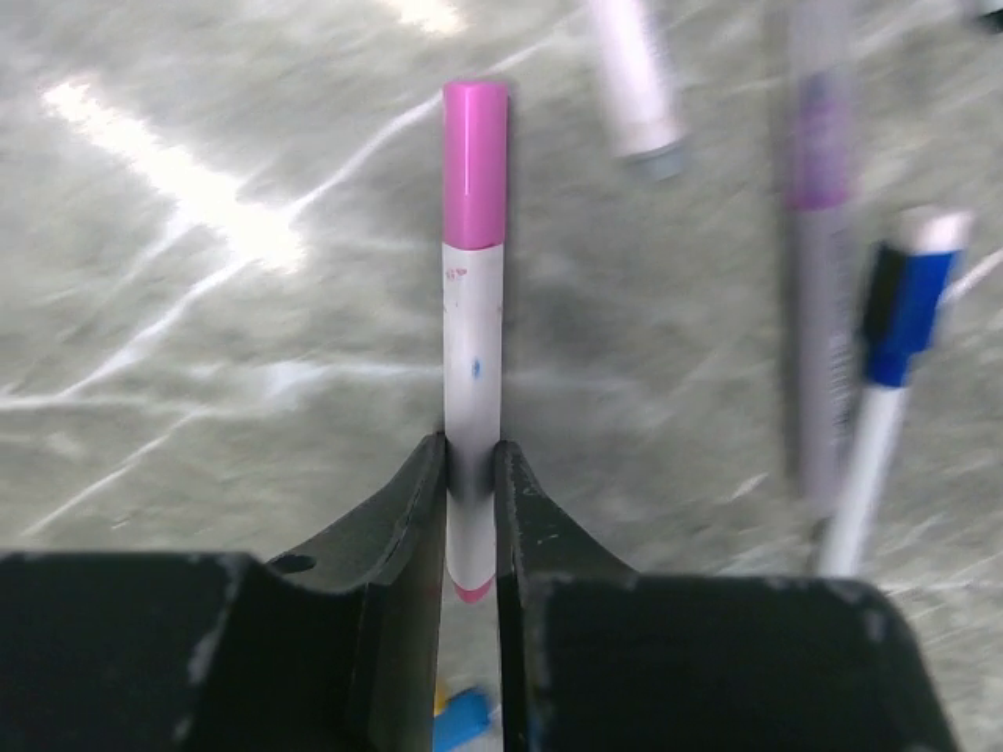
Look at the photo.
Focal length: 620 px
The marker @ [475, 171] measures 12 millimeters across.
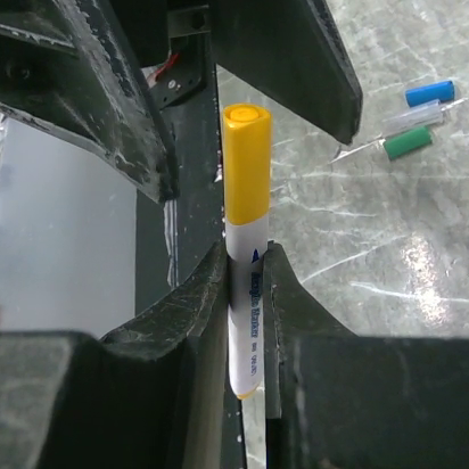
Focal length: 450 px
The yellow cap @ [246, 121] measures 12 millimeters across.
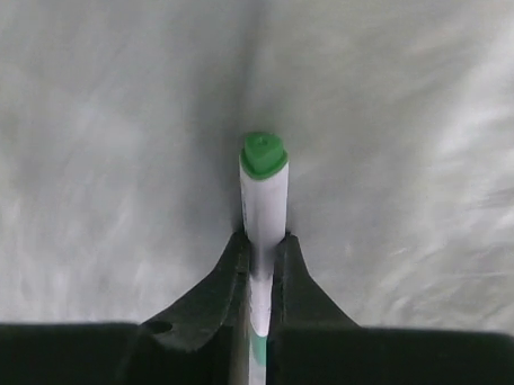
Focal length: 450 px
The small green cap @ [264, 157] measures 12 millimeters across.
